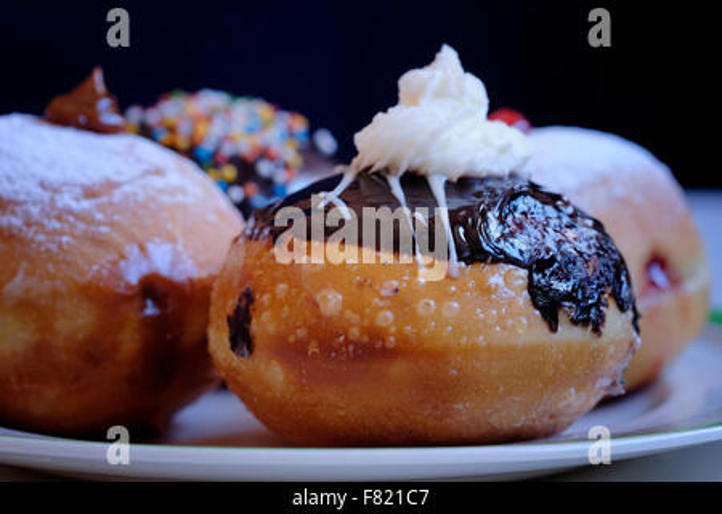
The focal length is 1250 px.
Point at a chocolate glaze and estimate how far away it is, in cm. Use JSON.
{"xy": [498, 236], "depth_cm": 23.0}
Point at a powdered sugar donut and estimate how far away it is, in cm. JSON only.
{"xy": [634, 233], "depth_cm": 30.6}
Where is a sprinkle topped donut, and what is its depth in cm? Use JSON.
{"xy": [231, 140], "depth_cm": 34.6}
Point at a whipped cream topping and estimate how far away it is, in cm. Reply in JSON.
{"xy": [442, 127], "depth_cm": 24.4}
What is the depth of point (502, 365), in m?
0.22
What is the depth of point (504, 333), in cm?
22.3
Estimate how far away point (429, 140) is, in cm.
24.2
